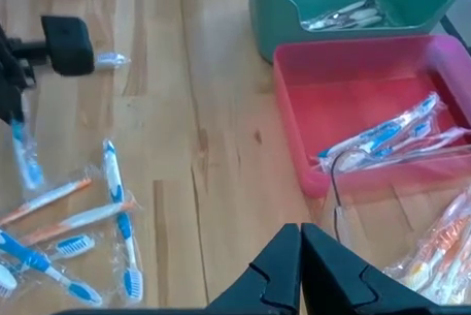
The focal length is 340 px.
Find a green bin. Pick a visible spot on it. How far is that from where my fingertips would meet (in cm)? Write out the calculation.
Where the fingertips would meet: pixel (307, 240), depth ≈ 10.9 cm
Green bin: pixel (412, 17), depth ≈ 50.9 cm
Ahead = object depth − fingertip depth = 50.9 − 10.9 = 40.0 cm
Right of the fingertips ≈ 20.0 cm
Down from the fingertips ≈ -27.2 cm
Straight-line distance = √(ahead² + right² + down²) = √(40.0² + 20.0² + (-27.2)²) = 52.3 cm
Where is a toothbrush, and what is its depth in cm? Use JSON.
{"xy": [133, 278], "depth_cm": 31.3}
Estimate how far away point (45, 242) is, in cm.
32.0
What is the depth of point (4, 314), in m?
0.294
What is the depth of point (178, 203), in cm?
36.1
